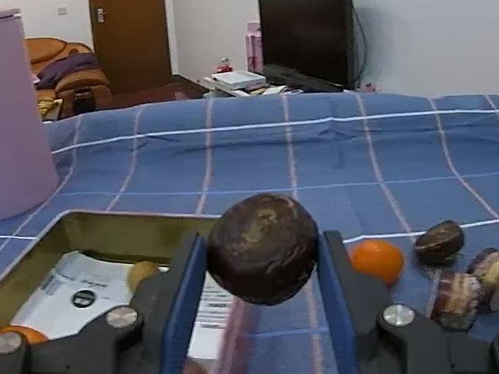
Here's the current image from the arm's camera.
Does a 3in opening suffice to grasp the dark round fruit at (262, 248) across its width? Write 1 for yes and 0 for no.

1

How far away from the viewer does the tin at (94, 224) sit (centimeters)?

It's 27cm away.

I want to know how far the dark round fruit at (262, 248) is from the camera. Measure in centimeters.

The depth is 12cm.

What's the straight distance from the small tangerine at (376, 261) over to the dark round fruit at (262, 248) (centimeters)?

About 14cm apart.

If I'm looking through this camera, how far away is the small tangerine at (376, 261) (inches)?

That's 9in.

